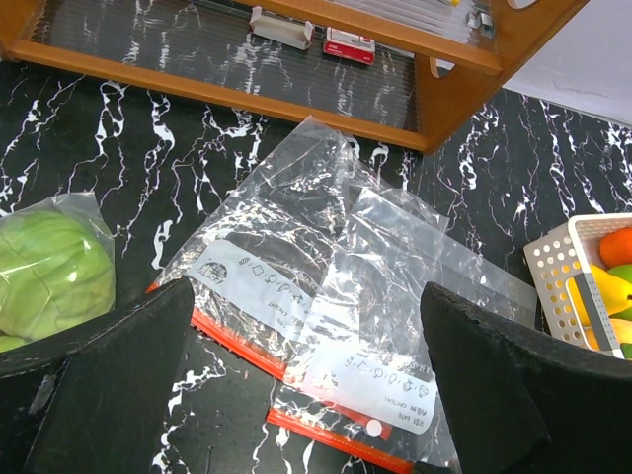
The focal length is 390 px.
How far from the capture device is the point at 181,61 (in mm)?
459

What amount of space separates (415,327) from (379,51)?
0.390 meters

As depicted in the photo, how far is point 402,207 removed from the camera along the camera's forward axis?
47.2 centimetres

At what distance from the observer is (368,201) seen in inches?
18.18

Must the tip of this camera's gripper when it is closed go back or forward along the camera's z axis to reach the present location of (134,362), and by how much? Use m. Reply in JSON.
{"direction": "back", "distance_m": 0.048}

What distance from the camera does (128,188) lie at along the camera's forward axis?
1.287ft

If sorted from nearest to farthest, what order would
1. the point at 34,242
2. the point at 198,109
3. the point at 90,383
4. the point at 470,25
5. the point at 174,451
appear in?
1. the point at 90,383
2. the point at 34,242
3. the point at 174,451
4. the point at 470,25
5. the point at 198,109

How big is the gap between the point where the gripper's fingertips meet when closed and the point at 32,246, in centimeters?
21.8

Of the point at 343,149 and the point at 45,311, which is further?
the point at 343,149

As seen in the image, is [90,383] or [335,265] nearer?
[90,383]

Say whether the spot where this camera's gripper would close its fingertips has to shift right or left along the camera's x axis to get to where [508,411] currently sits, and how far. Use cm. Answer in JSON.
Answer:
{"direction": "right", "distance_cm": 4.5}

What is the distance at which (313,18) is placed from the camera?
0.328 m

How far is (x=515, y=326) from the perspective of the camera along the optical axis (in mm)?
98

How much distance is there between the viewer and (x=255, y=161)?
0.441m

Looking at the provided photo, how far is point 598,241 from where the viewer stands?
0.522 meters

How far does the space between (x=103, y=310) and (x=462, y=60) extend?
0.381m

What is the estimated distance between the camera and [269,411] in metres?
0.355

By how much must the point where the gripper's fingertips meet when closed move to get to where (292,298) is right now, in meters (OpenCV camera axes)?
(-0.015, 0.041, 0.247)

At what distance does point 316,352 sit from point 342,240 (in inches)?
4.93

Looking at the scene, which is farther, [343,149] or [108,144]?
[343,149]

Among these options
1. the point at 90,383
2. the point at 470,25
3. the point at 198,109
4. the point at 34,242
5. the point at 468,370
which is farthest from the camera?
the point at 198,109

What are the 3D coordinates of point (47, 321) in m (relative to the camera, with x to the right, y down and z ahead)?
(-0.184, 0.058, 0.270)

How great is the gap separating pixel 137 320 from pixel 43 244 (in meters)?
0.211

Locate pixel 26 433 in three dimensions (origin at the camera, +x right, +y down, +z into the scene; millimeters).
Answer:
(-47, 32, 64)

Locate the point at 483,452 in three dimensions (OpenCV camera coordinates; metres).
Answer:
(0.043, 0.053, 0.095)

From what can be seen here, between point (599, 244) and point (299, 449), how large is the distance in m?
0.471

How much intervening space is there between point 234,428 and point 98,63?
15.41 inches
